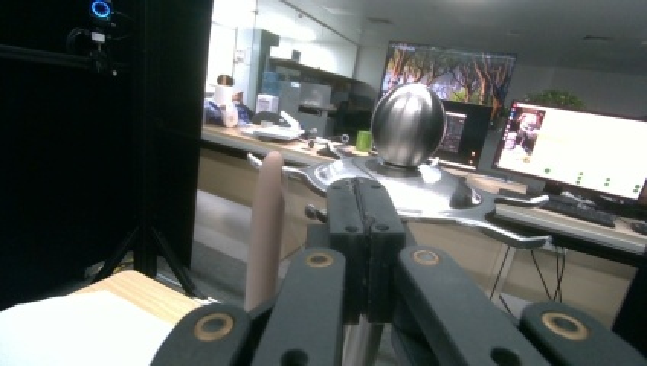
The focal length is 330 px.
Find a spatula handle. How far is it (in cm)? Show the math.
Pixel: (266, 229)
Endpoints: (251, 230), (282, 232)
Size in the image = sqrt((282 - 251)**2 + (232 - 230)**2) = 31 px
Actual size ~ 1.5 cm
Depth = focal length * actual size / size in the image = 330 * 1.5 / 31 = 16.0 cm
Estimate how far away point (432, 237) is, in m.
1.586
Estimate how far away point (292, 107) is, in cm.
521.3
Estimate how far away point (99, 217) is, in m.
1.414
